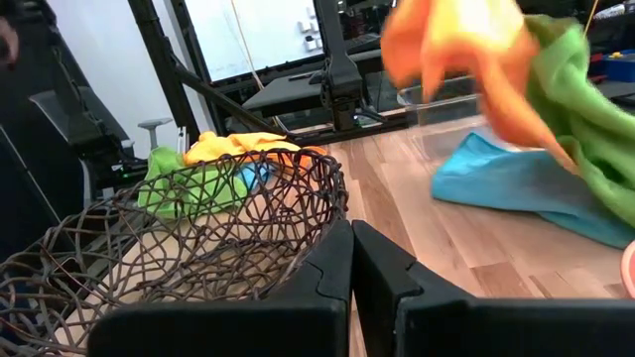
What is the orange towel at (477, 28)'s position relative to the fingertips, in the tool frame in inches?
right: 5.1 inches, up: 3.3 inches, forward: 9.1 inches
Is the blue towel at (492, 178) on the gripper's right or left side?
right
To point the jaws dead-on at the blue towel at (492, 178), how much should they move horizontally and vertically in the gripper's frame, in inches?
right: 8.2 inches, down: 3.5 inches
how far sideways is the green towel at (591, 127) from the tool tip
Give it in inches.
right: 9.6 inches
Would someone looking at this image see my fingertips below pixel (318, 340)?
no
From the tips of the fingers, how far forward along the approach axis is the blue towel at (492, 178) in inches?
11.7 inches
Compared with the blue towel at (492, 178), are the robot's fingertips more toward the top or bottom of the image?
bottom
